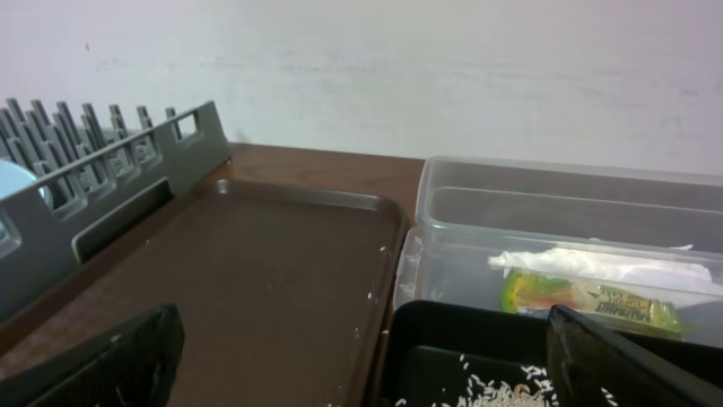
[request] Where does the dark brown serving tray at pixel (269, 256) sit laterally compared with the fingertips? Tell me briefly.
[reply] Should be 9.6cm to the left.
[request] Give the along-axis distance from the fingertip plane to the dark brown serving tray. Tell me briefly.
[reply] 25.9cm in the pointing direction.
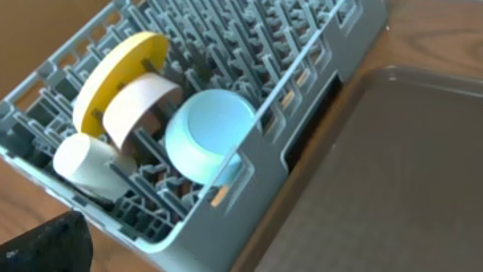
[request] Where does the dark brown serving tray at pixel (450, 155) sit laterally compared with the fingertips? Tell me briefly.
[reply] Should be 16.8cm to the right.
[request] Give the along-axis distance from the fingertip plane to the dark brown serving tray. Tell me briefly.
[reply] 33.5cm in the pointing direction.
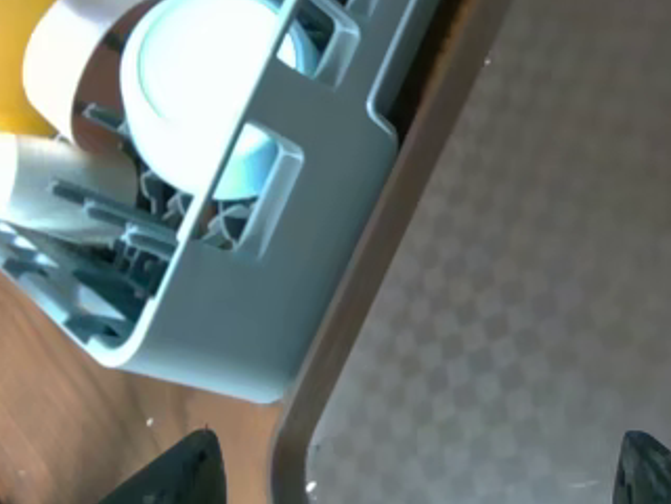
[request] Where does the small white cup at pixel (28, 160) sit laterally compared with the fingertips? Tell me briefly.
[reply] Should be 25.3cm to the left.
[request] Give the along-axis distance from the fingertip plane to the small white cup at pixel (28, 160). Tell me briefly.
[reply] 35.1cm in the pointing direction.
